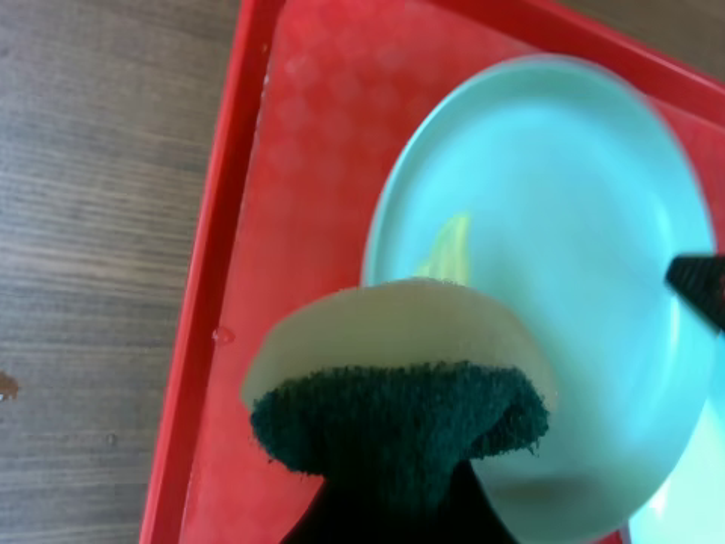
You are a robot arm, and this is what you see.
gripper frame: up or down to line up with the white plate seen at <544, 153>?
up
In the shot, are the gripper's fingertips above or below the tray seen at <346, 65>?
below
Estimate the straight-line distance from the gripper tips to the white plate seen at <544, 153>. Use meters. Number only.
0.172
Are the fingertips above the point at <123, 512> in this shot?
yes
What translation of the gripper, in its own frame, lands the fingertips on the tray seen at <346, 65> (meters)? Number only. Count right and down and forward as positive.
[-0.024, -0.061, 0.150]
